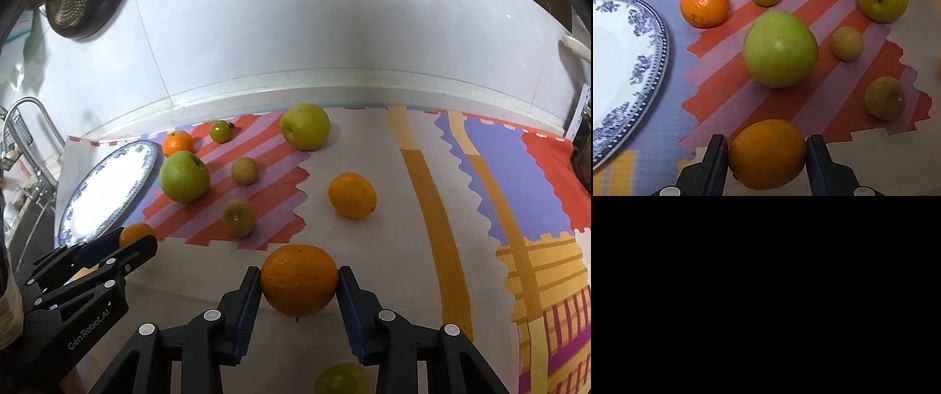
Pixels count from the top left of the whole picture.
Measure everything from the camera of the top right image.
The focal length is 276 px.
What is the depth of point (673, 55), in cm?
20.9
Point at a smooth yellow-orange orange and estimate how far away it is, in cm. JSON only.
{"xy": [768, 154], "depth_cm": 10.6}
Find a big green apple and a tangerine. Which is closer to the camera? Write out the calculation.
Big green apple: pixel (779, 48), depth ≈ 16.2 cm
Tangerine: pixel (705, 3), depth ≈ 21.5 cm
Compare the depths: 16.2 < 21.5
Answer: big green apple
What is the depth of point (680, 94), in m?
0.18
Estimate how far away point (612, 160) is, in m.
0.15
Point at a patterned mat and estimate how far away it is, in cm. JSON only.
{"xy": [876, 53], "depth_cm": 22.1}
